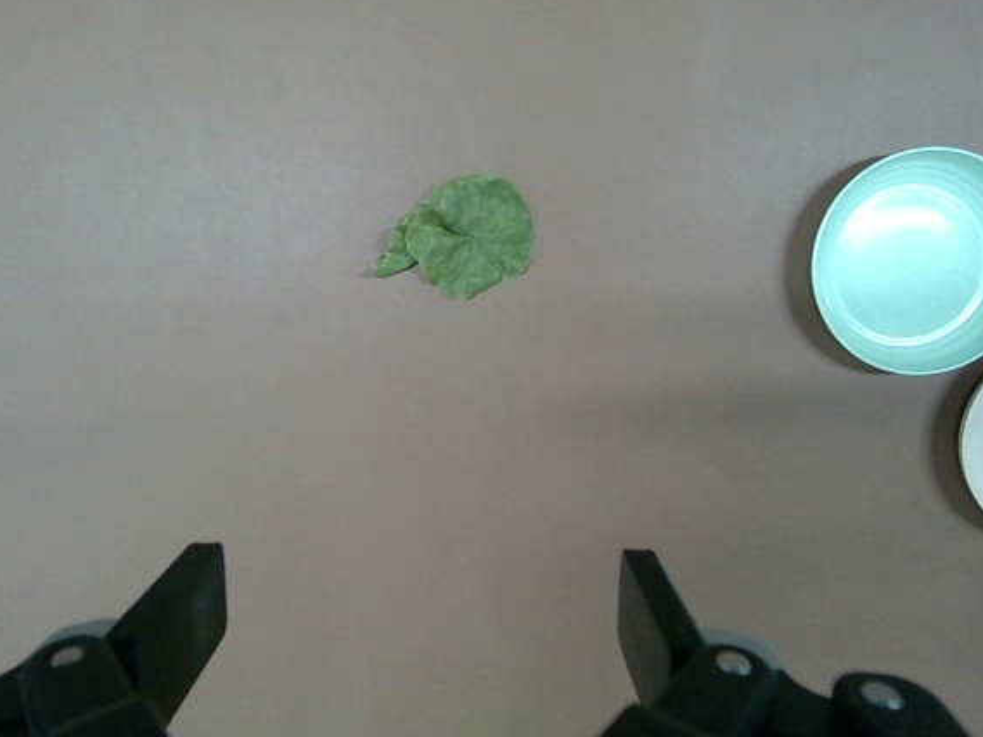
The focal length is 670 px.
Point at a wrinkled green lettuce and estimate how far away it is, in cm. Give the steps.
Location: (462, 234)
Endpoints: (404, 218), (532, 253)
Apparent size = sqrt((532 - 404)**2 + (253 - 218)**2) = 133 px
Physical size ~ 12.0 cm
Distance from the camera = focal length * physical size / apparent size = 670 * 12.0 / 133 = 60.5 cm
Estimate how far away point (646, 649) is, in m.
0.126
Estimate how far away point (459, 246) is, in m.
0.602
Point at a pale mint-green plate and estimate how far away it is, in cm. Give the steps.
Location: (916, 260)
Endpoints: (912, 149), (912, 374)
Apparent size = 374 - 149 = 225 px
Physical size ~ 19.7 cm
Distance from the camera = focal length * physical size / apparent size = 670 * 19.7 / 225 = 58.7 cm
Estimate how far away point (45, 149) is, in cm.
60.7
